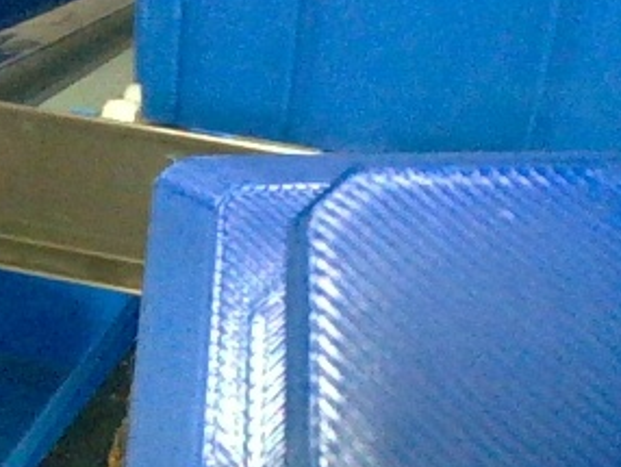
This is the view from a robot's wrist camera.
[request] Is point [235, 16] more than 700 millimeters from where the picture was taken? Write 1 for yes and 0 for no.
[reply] 0
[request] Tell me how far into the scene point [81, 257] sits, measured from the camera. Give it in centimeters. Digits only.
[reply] 47.5
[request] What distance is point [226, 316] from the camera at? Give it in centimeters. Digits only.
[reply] 6.6
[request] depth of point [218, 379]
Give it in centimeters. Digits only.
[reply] 6.5
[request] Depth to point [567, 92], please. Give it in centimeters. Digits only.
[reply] 45.6
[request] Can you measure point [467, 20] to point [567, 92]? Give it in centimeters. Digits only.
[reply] 6.6
